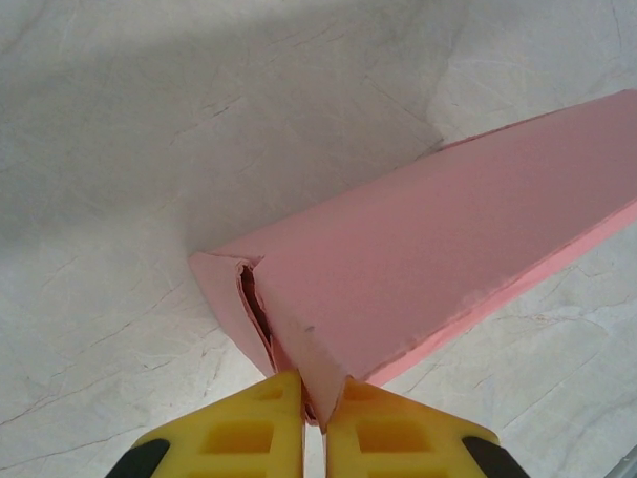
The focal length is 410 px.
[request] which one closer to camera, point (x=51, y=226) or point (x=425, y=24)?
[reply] Point (x=51, y=226)
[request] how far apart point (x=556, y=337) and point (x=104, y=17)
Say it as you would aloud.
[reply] Thirty-two centimetres
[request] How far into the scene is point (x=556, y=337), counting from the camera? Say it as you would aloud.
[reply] Twenty-eight centimetres
